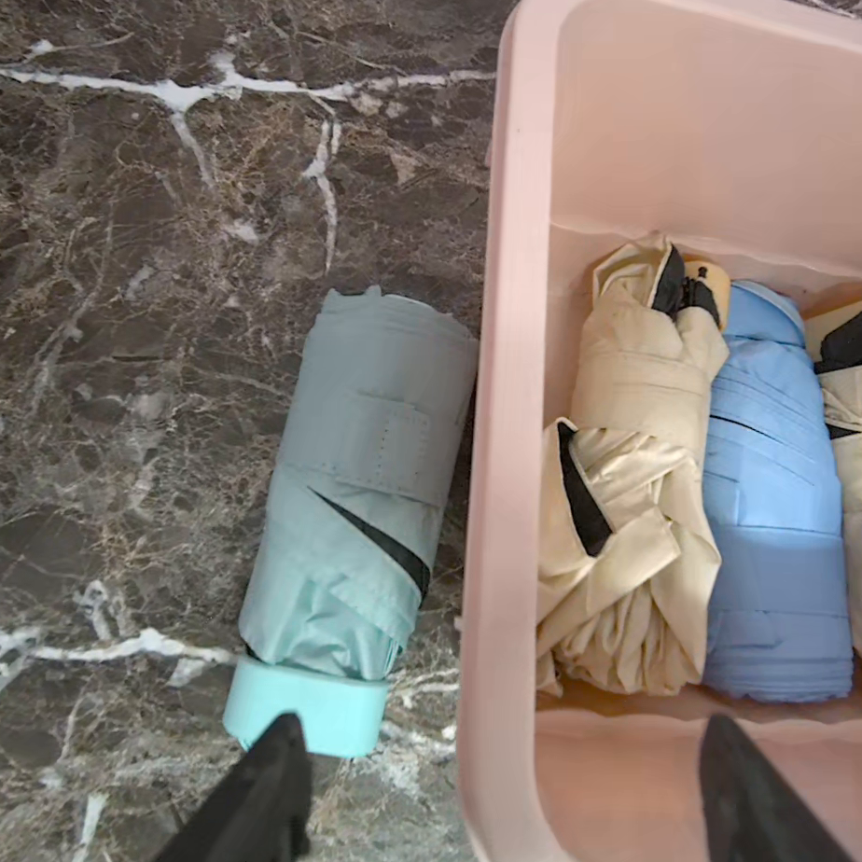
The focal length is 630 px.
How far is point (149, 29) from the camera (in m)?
0.290
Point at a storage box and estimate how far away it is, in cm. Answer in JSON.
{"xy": [506, 320], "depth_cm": 13.6}
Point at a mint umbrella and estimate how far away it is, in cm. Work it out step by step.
Position in the image: (354, 502)
Edge pixels: (266, 506), (437, 544)
Apparent span = √((437 − 266)² + (544 − 506)²) = 175 px
True span ≈ 6.4 cm
Depth = focal length × true span ÷ apparent span = 630 × 6.4 ÷ 175 = 23.0 cm
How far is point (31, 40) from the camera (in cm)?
27.7
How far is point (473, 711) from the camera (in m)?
0.118
